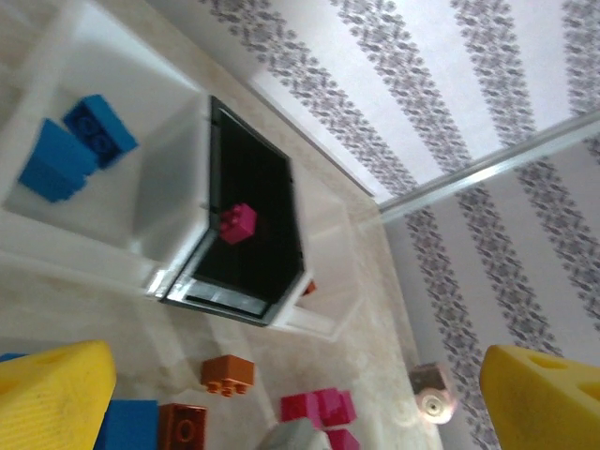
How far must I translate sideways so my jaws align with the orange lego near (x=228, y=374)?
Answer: 53 mm to the left
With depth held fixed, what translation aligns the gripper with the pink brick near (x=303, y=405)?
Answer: 7 mm to the right, 235 mm down
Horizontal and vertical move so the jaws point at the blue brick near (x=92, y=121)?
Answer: 155 mm to the left, 23 mm up
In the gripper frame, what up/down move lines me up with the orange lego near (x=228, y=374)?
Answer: 156 mm down
